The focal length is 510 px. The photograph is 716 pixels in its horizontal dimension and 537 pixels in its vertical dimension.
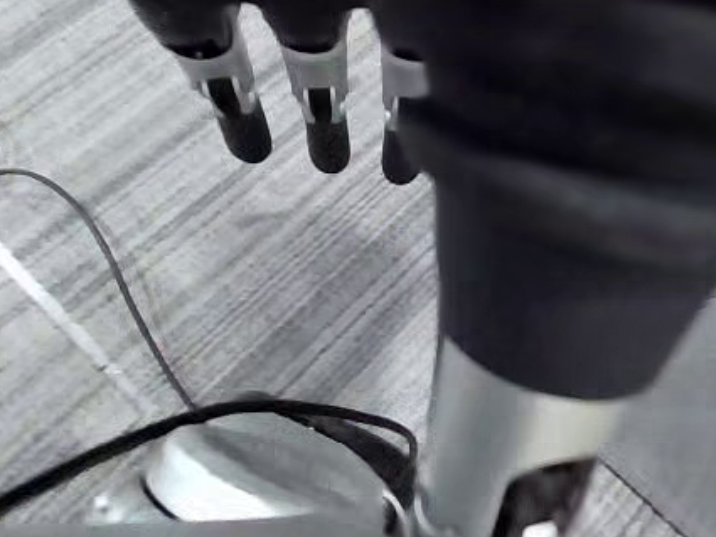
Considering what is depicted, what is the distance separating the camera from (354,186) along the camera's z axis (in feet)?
1.829

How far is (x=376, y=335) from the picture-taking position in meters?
0.513

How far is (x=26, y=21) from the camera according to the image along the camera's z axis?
1.957ft

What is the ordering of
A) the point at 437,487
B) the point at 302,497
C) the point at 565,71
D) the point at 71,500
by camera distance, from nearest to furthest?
1. the point at 565,71
2. the point at 437,487
3. the point at 302,497
4. the point at 71,500

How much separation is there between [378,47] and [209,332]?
0.381m

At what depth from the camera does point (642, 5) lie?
0.040 meters

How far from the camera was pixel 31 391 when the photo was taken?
0.487m

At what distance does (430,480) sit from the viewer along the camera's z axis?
4.47 inches

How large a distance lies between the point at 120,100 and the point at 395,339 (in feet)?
1.286

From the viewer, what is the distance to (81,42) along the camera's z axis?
59.2 centimetres

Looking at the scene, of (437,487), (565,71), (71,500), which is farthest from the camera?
(71,500)

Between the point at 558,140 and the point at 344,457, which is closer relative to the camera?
the point at 558,140

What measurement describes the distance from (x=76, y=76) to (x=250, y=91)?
0.532 m

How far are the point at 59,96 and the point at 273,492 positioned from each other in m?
0.539

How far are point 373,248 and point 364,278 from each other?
0.034 metres

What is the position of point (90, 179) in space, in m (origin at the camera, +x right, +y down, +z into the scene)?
(-0.273, -0.091, 0.547)

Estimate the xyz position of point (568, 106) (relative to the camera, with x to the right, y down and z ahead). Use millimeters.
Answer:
(20, -15, 46)

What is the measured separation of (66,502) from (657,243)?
540 millimetres

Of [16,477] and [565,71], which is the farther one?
[16,477]

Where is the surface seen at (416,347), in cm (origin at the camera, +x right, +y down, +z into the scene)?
(6.0, 8.0, 51.2)

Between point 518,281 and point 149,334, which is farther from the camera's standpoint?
point 149,334

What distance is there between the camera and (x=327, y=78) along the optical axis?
13.6cm

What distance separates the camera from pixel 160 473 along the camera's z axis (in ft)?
0.681
